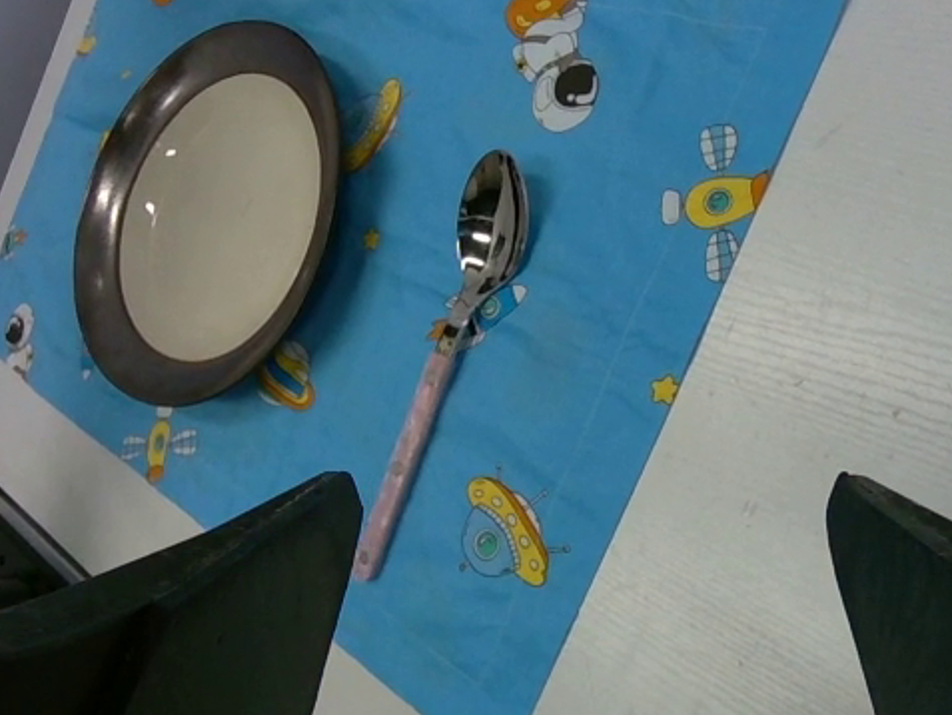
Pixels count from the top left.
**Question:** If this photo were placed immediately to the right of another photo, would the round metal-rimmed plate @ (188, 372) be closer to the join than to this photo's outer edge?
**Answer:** yes

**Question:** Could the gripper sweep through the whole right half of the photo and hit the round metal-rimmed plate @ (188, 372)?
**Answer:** no

